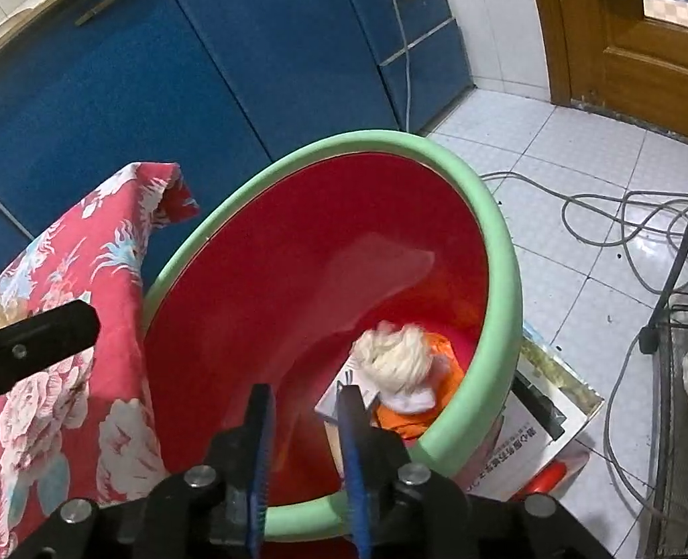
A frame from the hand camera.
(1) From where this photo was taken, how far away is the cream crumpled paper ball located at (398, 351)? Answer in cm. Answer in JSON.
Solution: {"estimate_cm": 37.3}
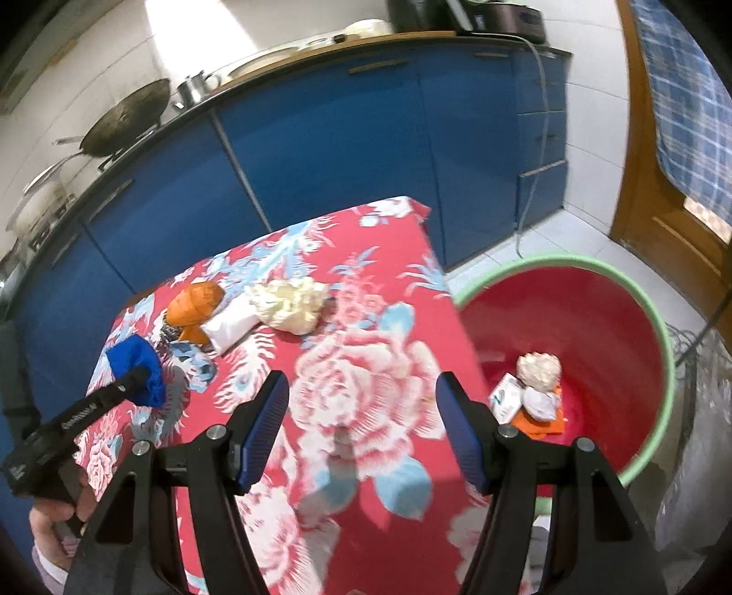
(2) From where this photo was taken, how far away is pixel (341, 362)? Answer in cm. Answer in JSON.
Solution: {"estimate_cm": 20.8}
